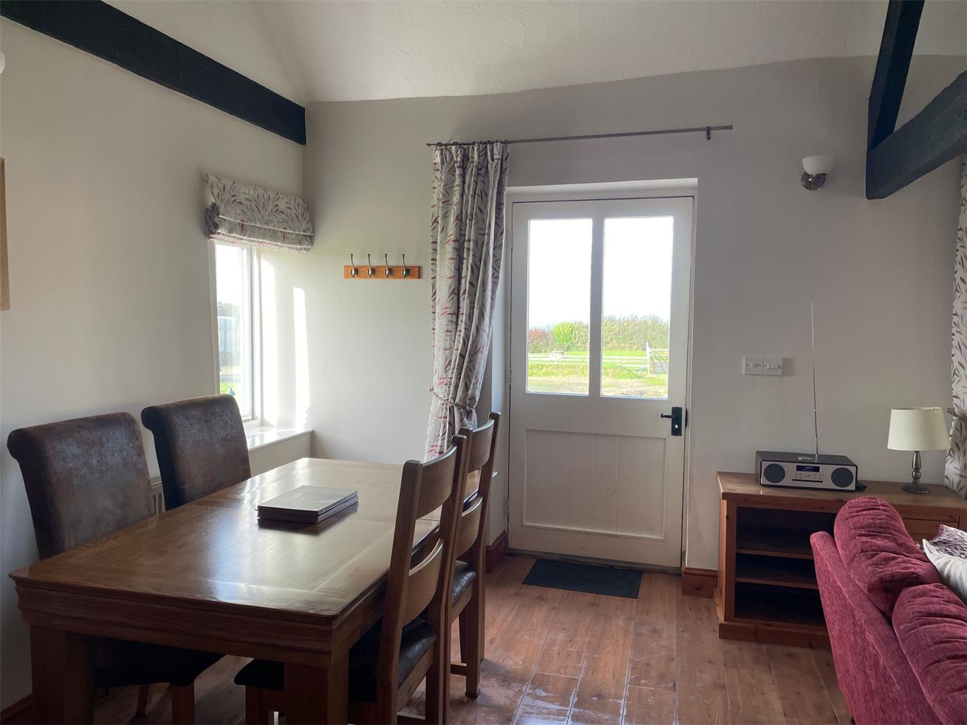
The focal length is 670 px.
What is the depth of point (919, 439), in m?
2.699
